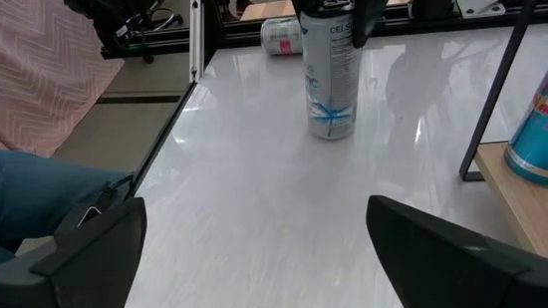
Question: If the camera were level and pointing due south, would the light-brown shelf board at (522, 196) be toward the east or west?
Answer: west

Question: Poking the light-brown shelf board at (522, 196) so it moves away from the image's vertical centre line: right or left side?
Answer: left

